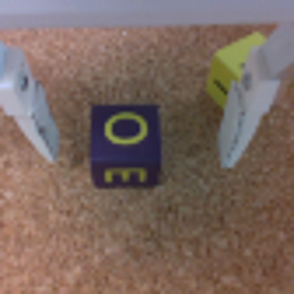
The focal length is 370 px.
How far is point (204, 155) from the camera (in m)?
0.217
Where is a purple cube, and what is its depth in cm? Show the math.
Position in the image: (127, 145)
Edges: (126, 106), (126, 187)
Size in pixels = 187 - 106 = 81 px
True size ~ 4.2 cm
Distance = focal length * true size / size in pixels = 370 * 4.2 / 81 = 19.2 cm
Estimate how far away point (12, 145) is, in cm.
21.3
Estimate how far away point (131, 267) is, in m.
0.182
